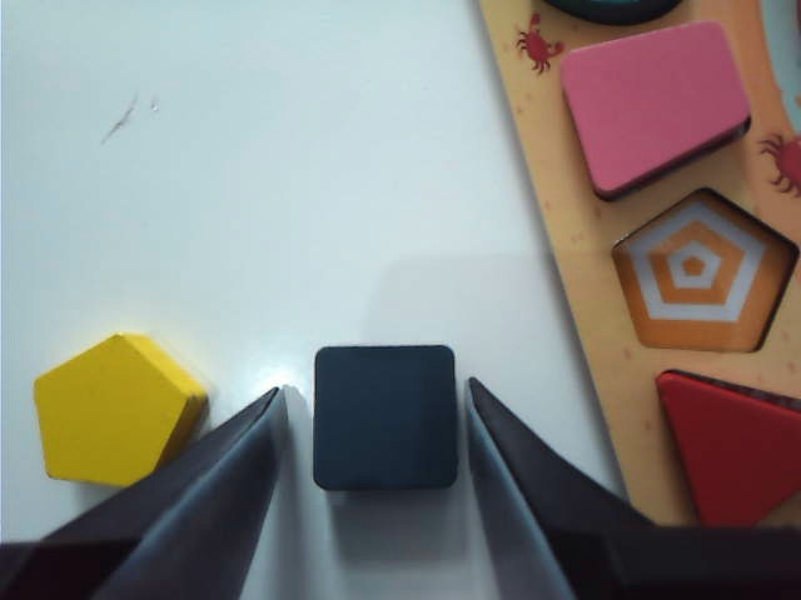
The true width of the navy cube is 3.1 cm.
Looking through the camera, the navy cube is about 12.6 cm away.
